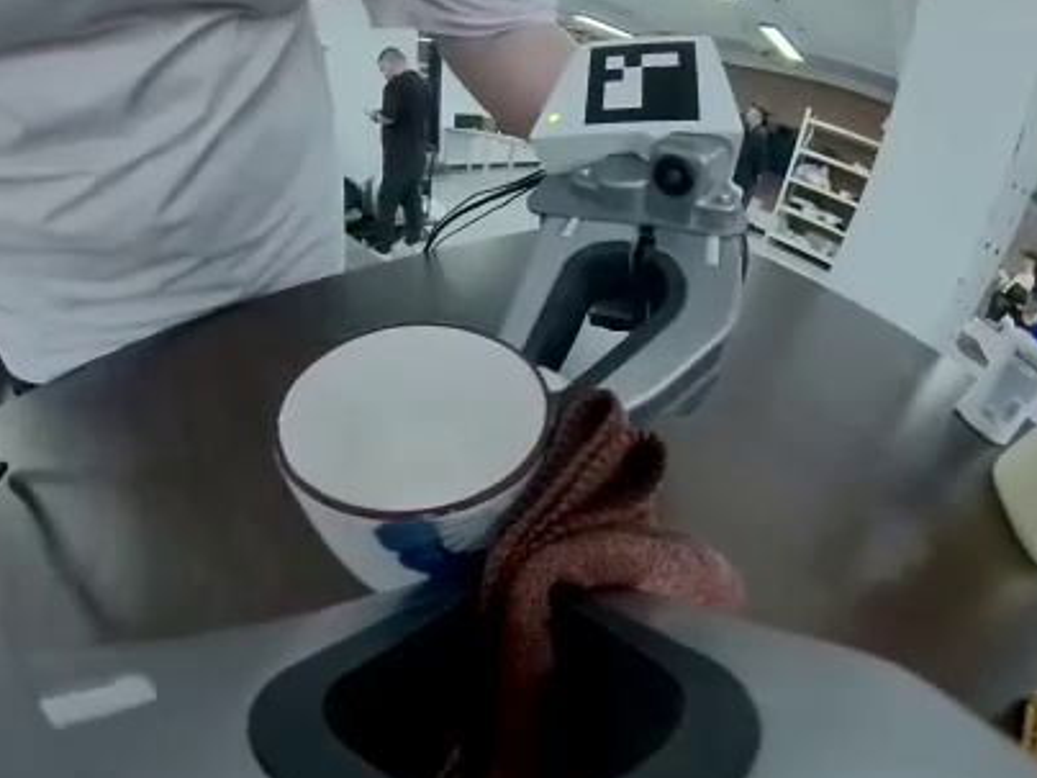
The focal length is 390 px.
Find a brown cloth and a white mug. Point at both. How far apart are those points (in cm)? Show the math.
Brown cloth: at (586, 525), depth: about 9.6 cm
White mug: at (409, 440), depth: about 8.4 cm
Offset across the image: about 4.8 cm
Depth offset = 9.6 - 8.4 = 1.2 cm
Distance = sqrt(offset across the image^2 + depth offset^2) = sqrt(4.8^2 + 1.2^2) = 4.9 cm
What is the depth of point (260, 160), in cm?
26.2
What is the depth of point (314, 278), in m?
0.365
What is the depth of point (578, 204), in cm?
17.0
